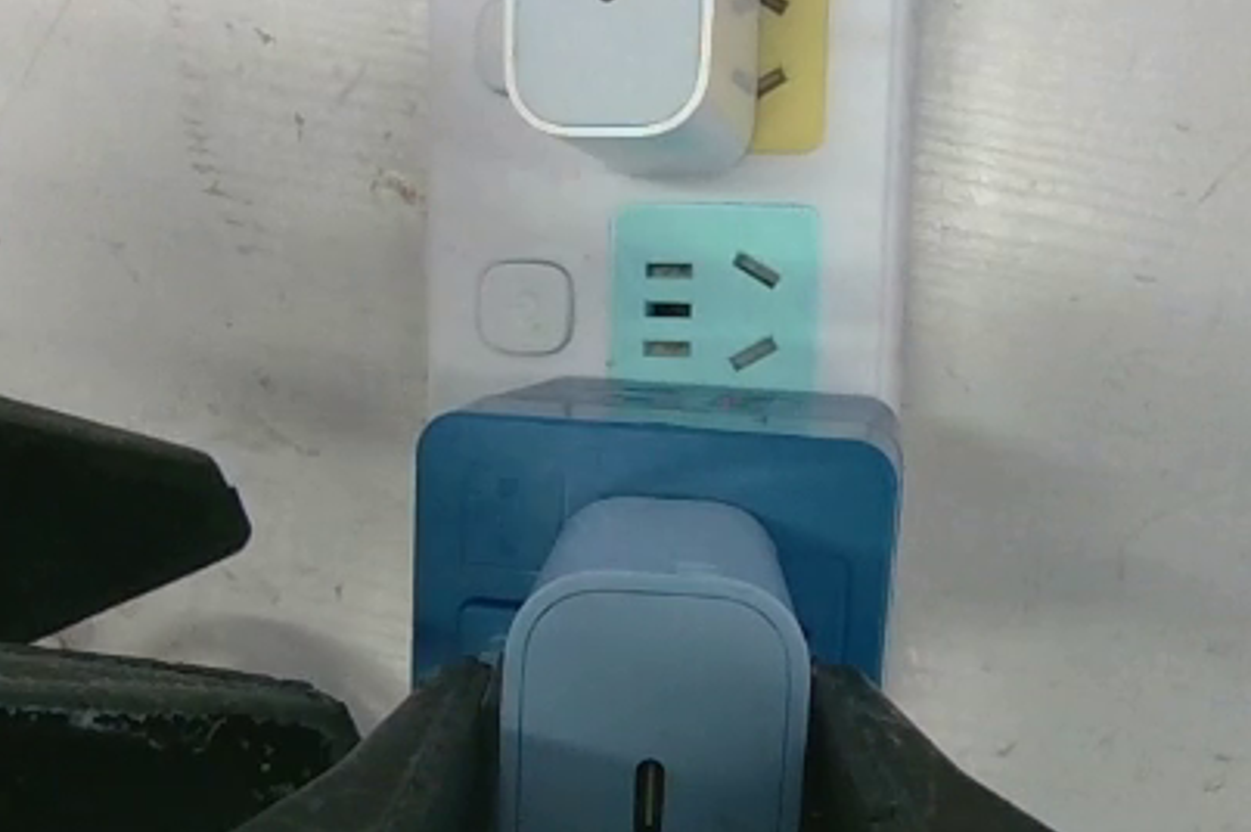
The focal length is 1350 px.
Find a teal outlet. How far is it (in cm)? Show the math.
Position in the image: (721, 293)
Edge pixels: (609, 296), (821, 296)
Size in the image = 821 − 609 = 212 px
Actual size ≈ 3.4 cm
Depth = focal length × actual size / size in the image = 1350 × 3.4 / 212 = 21.7 cm
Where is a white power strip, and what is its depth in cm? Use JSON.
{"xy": [864, 116], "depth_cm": 21.8}
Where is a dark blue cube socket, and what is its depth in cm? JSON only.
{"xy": [476, 501], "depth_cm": 16.4}
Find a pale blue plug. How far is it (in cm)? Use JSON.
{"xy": [653, 706], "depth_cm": 12.0}
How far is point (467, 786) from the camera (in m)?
0.116
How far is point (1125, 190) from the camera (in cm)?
22.9
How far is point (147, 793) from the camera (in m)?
0.125
